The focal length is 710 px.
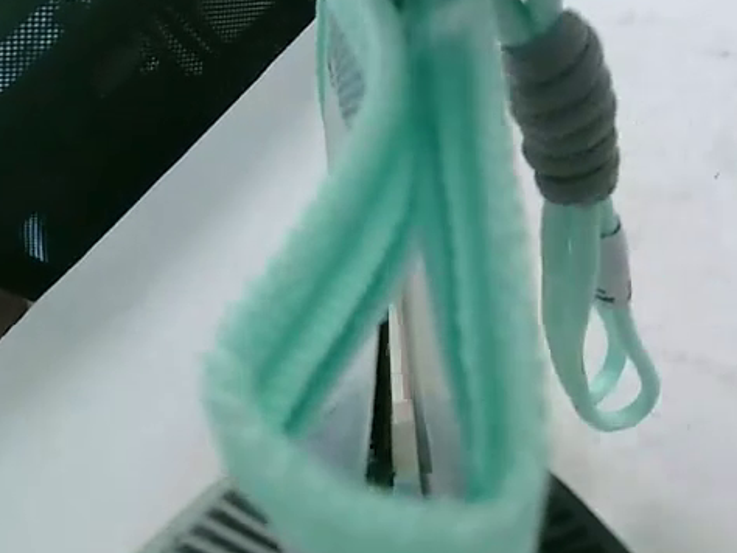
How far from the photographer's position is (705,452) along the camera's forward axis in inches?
7.78

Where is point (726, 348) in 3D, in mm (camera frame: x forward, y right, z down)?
(206, 106, 21)

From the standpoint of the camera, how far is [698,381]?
206 millimetres

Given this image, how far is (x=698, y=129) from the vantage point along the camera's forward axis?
0.242 m

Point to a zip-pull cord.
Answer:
[600, 323]

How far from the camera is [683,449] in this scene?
201 mm

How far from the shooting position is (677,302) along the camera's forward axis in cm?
21.9

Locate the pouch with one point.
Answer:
(429,260)

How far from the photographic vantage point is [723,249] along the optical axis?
0.219 meters

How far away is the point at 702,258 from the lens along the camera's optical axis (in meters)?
0.220

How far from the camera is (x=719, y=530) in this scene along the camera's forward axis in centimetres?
18.9
